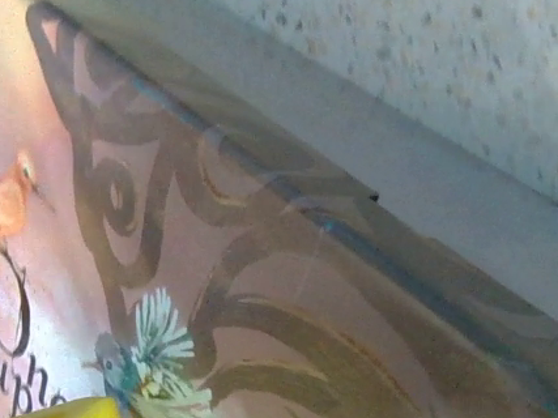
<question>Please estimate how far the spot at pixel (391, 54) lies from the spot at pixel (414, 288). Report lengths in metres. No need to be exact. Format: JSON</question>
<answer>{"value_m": 0.10}</answer>
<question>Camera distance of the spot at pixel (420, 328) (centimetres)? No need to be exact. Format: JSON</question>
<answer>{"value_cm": 6}</answer>
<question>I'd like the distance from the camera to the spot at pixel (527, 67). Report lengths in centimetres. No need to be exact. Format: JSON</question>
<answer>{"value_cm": 12}</answer>
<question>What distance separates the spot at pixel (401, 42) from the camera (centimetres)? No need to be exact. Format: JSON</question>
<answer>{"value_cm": 14}</answer>
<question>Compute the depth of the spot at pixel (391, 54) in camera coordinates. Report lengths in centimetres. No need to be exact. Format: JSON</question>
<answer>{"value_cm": 14}</answer>
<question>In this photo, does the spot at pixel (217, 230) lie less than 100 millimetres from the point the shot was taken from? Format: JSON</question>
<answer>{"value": true}</answer>
